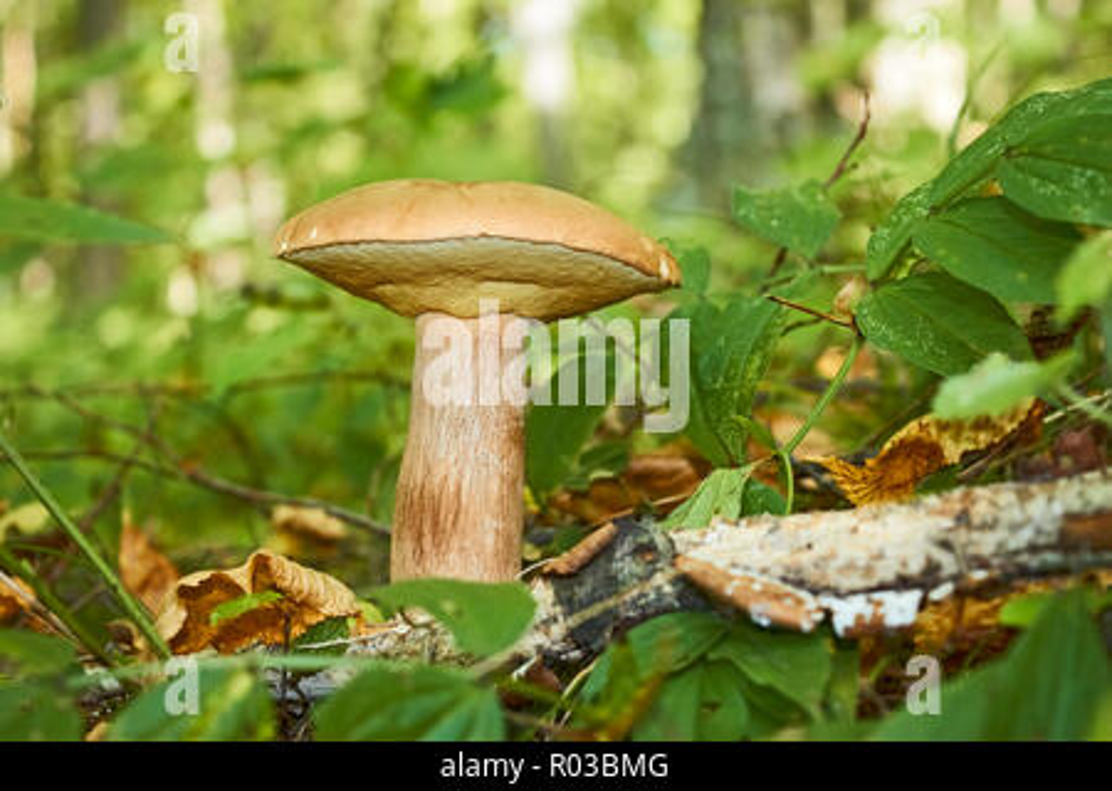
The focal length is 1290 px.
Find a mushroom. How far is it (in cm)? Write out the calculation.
Pixel: (458, 285)
Edge pixels: (458, 577), (478, 186)
Span in pixels = sqrt((478 - 458)**2 + (577 - 186)**2) = 392 px
Real span ~ 11.5 cm
Depth = focal length * real span / span in pixels = 1290 * 11.5 / 392 = 37.8 cm
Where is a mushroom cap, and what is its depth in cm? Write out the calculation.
Pixel: (473, 248)
Edge pixels: (275, 238), (675, 263)
Span in pixels = sqrt((675 - 275)**2 + (263 - 238)**2) = 401 px
Real span ~ 11.1 cm
Depth = focal length * real span / span in pixels = 1290 * 11.1 / 401 = 35.7 cm
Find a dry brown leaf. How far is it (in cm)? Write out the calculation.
Pixel: (925, 453)
Edge pixels: (838, 485), (1041, 409)
Span in pixels = sqrt((1041 - 838)**2 + (485 - 409)**2) = 217 px
Real span ~ 6.1 cm
Depth = focal length * real span / span in pixels = 1290 * 6.1 / 217 = 36.3 cm
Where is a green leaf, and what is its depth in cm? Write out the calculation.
Pixel: (411, 708)
Edge pixels: (315, 710), (497, 708)
Span in pixels = sqrt((497 - 315)**2 + (710 - 708)**2) = 182 px
Real span ~ 3.9 cm
Depth = focal length * real span / span in pixels = 1290 * 3.9 / 182 = 27.6 cm
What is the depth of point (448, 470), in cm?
40.2
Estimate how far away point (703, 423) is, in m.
0.386
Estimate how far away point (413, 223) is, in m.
0.348
